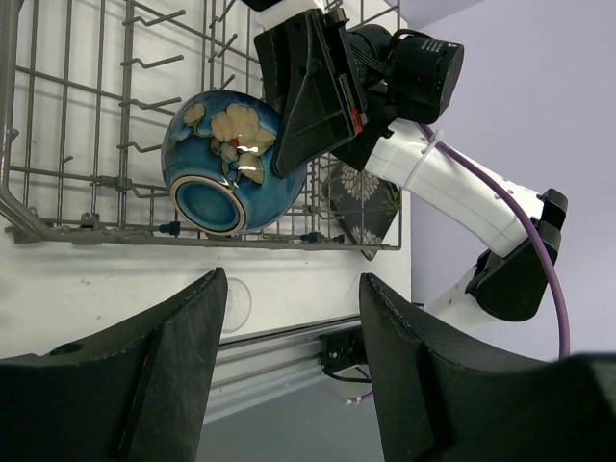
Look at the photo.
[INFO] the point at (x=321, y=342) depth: 25.7 in
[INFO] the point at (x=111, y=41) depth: 15.9 in
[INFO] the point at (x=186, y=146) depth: 10.5 in
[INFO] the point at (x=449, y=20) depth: 36.1 in
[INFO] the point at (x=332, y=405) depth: 26.4 in
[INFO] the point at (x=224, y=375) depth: 20.0 in
